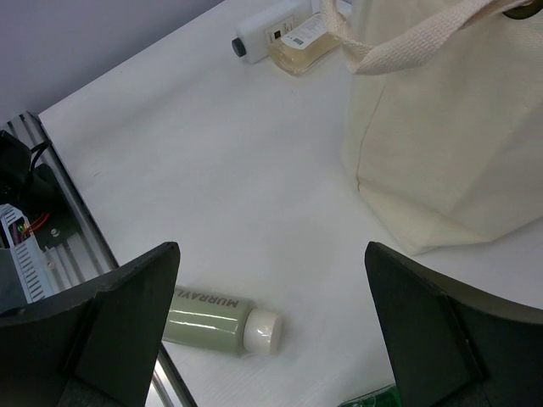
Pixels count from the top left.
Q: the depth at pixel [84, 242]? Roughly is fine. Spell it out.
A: fifty-five centimetres
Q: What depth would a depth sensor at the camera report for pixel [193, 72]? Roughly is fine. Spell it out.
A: seventy-two centimetres
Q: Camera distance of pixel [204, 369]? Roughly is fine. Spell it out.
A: forty-two centimetres
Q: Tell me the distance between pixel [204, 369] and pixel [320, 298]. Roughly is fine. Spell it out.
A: seventeen centimetres
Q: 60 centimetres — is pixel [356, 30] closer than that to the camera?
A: yep
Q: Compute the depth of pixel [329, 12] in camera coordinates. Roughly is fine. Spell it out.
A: twenty-one centimetres
